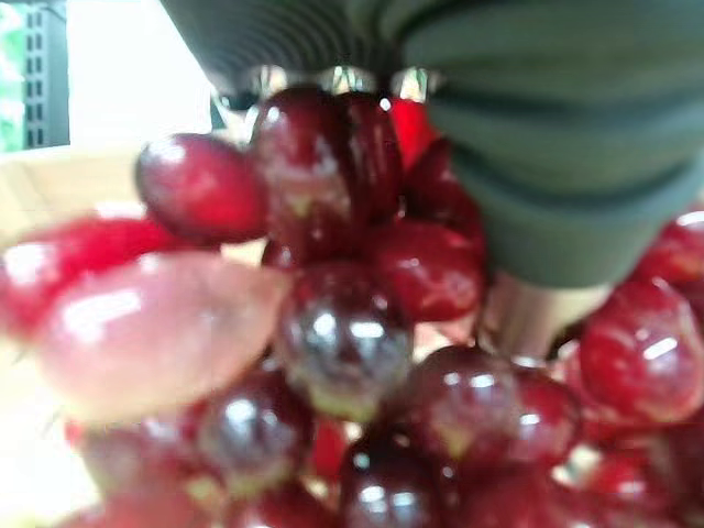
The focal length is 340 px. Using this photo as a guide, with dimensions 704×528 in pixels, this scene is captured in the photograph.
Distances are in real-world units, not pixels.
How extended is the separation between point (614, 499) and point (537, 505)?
0.127 feet

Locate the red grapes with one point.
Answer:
[330,330]

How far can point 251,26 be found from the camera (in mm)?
77

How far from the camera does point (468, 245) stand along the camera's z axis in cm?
9.0

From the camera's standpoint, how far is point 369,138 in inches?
3.58

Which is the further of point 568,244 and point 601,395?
point 601,395

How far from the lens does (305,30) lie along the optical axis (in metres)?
0.077

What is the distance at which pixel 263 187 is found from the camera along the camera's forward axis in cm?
8.5

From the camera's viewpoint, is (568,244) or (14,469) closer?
(568,244)

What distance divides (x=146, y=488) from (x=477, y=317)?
0.374 feet

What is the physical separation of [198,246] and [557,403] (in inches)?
4.45

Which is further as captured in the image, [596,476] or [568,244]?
[596,476]

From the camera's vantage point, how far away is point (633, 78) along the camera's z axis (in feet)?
0.157

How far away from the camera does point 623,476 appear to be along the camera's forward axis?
122 mm

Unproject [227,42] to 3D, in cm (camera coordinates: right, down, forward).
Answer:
(-3.1, -5.7, 8.1)

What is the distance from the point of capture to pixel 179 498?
0.106 meters

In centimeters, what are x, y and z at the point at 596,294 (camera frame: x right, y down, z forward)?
(5.9, 0.3, 8.6)

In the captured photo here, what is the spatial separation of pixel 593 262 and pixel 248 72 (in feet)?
0.320
